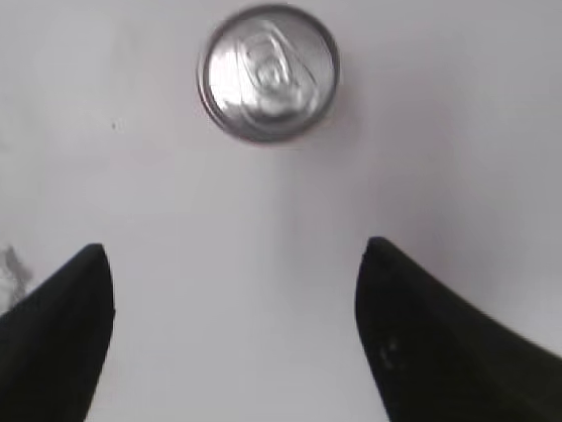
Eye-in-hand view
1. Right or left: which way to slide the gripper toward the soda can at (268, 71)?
I'm going with right.
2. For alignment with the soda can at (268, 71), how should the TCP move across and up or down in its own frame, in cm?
You'd move 1cm to the right and 3cm up.
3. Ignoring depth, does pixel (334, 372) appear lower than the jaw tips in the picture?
Yes.
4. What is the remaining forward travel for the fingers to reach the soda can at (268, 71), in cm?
About 9cm.
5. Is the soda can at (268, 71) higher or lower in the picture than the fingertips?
The soda can at (268, 71) is higher in the picture.
